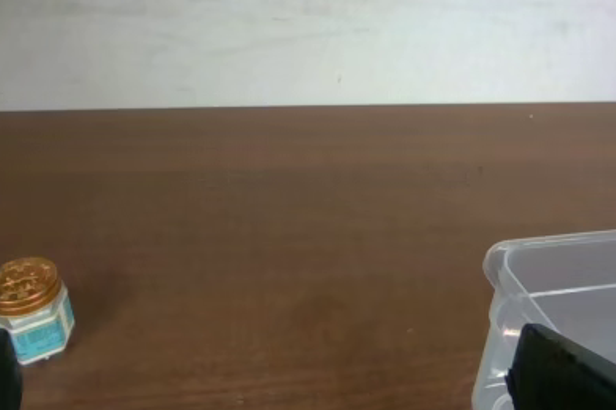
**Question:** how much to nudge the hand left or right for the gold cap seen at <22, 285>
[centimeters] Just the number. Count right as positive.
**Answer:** -13.4

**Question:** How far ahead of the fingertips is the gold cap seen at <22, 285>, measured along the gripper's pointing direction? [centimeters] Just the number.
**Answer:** 15.0

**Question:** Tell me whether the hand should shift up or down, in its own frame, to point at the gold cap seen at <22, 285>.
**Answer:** down

